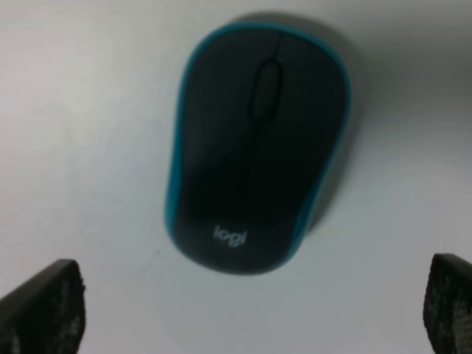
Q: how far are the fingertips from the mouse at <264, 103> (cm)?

My estimate: 6.1 cm.

